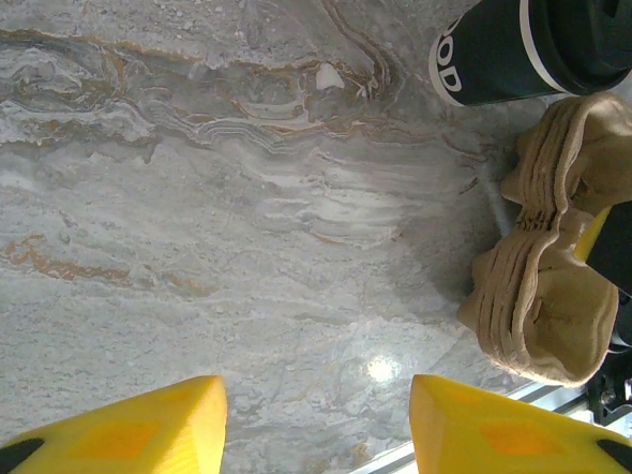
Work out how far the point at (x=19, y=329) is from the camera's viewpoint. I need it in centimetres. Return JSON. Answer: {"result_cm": 22.8}
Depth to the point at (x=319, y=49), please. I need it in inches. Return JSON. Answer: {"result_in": 11.4}
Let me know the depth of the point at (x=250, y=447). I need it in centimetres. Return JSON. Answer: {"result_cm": 28.8}
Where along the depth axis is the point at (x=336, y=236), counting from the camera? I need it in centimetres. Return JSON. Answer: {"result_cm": 30.5}
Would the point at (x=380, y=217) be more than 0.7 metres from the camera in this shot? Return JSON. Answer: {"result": false}
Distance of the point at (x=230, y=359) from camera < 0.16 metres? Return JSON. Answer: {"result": false}
